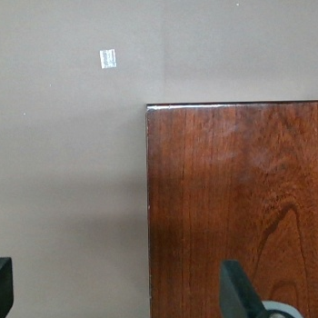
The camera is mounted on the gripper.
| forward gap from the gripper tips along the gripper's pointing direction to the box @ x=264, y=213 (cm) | 22 |
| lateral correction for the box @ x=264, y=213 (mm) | 148 right |
